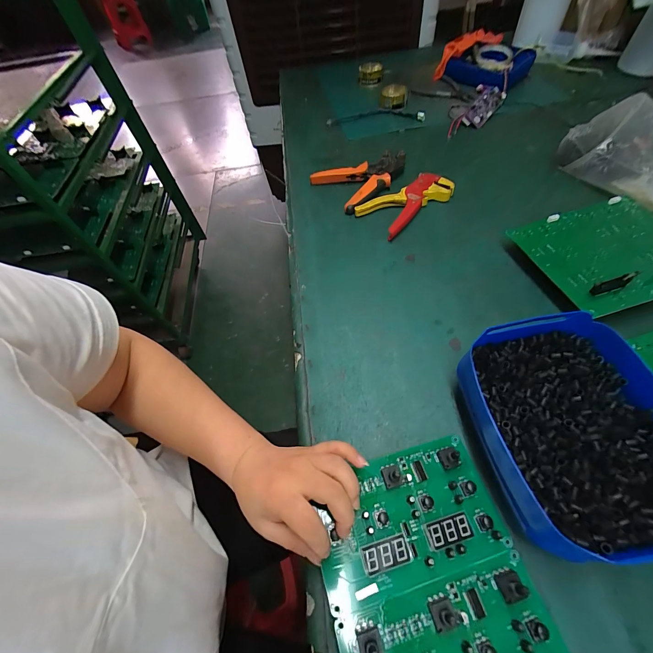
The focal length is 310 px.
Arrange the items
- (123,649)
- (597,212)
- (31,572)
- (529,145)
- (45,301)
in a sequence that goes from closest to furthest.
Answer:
(31,572), (123,649), (45,301), (597,212), (529,145)

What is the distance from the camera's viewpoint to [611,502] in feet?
0.823

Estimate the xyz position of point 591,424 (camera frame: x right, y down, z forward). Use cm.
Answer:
(24.0, 8.9, 28.1)

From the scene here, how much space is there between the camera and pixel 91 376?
0.241 m

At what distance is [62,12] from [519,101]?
48.11 inches

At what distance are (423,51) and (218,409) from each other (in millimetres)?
1273

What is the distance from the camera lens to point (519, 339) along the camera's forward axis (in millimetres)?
337

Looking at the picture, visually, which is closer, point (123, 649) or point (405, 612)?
point (123, 649)

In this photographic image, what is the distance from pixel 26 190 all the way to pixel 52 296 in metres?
0.677

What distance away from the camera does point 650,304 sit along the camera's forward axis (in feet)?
1.249

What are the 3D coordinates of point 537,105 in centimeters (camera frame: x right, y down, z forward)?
(49.4, -51.6, 72.3)

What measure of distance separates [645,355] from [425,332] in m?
0.230

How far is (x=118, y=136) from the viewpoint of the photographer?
108.3 centimetres

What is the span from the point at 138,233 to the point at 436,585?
3.956ft

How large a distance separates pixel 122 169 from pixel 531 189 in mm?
1215

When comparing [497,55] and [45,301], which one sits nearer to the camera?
[45,301]

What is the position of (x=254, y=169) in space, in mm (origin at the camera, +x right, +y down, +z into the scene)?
(-438, -958, 1890)

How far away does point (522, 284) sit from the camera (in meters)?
0.438

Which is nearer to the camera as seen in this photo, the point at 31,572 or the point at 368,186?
the point at 31,572

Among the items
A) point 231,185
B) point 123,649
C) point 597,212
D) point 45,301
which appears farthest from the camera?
point 231,185

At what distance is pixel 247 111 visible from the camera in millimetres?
1221

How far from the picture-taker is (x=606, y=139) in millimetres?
500

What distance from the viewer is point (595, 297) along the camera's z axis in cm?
38.4
